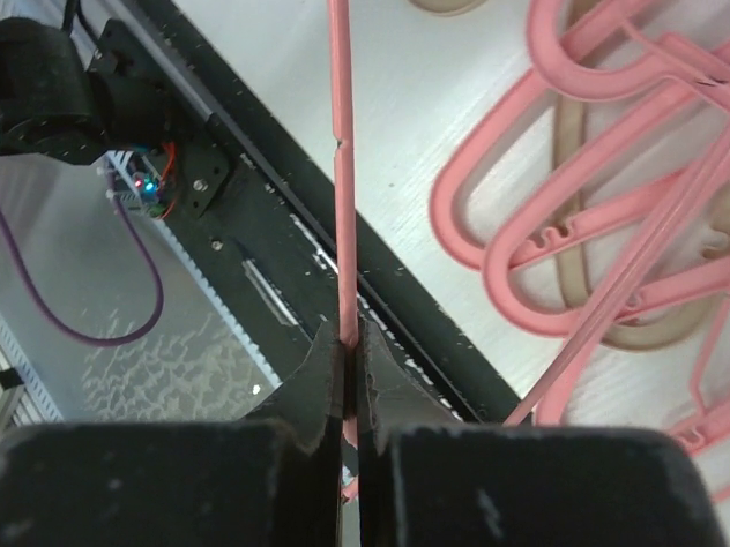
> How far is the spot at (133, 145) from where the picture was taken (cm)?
Around 41.4 cm.
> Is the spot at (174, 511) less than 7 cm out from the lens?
yes
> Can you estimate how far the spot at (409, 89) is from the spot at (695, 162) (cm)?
roughly 17.1 cm
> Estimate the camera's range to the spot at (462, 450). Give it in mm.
It's roughly 34 mm from the lens.
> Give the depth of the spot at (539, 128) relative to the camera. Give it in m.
That's 0.294 m.
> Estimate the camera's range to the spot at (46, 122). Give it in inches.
The spot at (46, 122) sits about 12.9 in away.
